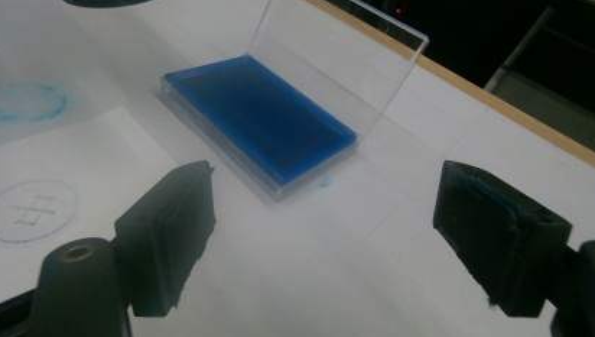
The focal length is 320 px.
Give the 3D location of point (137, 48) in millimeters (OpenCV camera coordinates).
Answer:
(-144, -108, 283)

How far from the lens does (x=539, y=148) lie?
32.7 centimetres

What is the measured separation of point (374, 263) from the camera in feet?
0.60

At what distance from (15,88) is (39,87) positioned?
0.52 inches

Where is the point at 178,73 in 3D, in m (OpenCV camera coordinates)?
(-0.092, -0.074, 0.243)

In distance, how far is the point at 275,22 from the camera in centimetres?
27.5

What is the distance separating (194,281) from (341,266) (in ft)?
0.26

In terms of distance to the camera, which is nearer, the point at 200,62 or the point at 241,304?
the point at 241,304

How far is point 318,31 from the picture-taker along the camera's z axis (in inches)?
10.14

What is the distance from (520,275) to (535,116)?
66.78 inches

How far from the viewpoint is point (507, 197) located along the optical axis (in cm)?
7.4

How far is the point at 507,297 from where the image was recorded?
7.2cm

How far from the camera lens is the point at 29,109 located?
0.21 m

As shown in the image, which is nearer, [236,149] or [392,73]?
[236,149]

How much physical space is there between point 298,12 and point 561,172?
0.960ft

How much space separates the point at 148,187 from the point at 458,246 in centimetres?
16.5

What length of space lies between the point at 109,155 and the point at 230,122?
78 mm

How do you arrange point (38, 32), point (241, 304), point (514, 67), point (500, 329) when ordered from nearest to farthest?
point (241, 304)
point (500, 329)
point (38, 32)
point (514, 67)

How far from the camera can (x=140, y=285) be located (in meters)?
0.07

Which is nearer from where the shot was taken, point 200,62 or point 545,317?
point 545,317

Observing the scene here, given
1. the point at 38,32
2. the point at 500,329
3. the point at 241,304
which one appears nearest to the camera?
the point at 241,304

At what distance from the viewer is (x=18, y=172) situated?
17.2 centimetres

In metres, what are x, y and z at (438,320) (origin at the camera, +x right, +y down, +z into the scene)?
(0.076, 0.082, 0.168)
